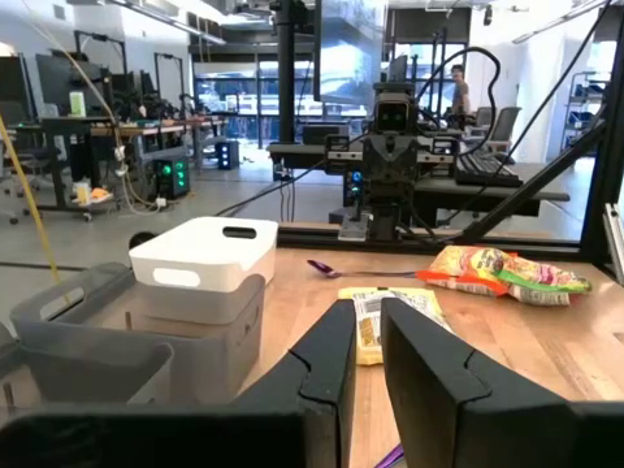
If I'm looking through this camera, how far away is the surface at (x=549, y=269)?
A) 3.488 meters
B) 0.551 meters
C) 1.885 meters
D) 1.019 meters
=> B) 0.551 meters
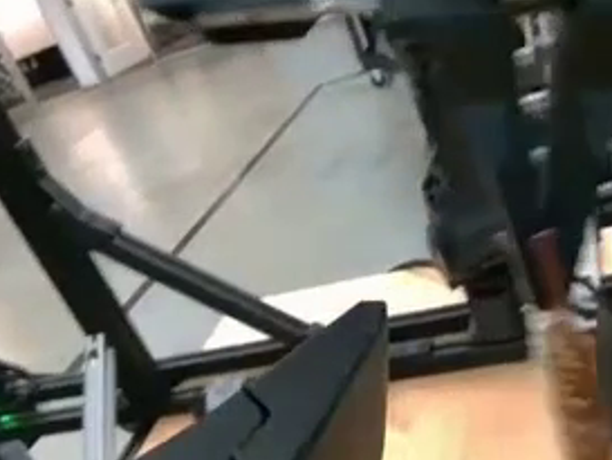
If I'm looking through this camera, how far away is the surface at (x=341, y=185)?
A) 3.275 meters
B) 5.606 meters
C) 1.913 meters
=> A) 3.275 meters
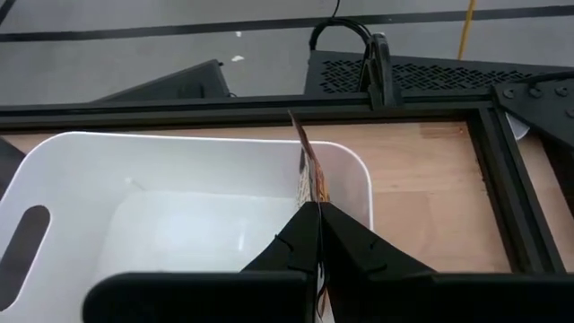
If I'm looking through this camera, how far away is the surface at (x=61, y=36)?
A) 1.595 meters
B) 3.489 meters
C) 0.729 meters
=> A) 1.595 meters
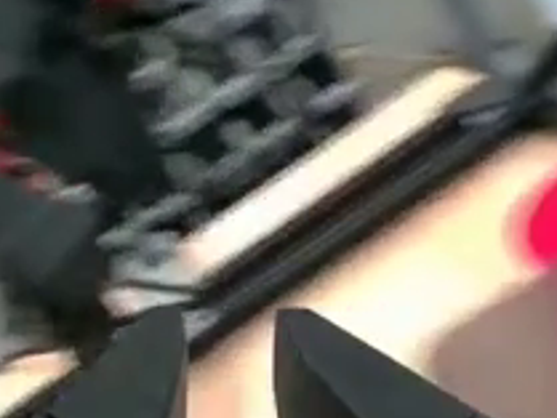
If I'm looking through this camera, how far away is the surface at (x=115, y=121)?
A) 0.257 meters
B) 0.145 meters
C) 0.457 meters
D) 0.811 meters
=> C) 0.457 meters
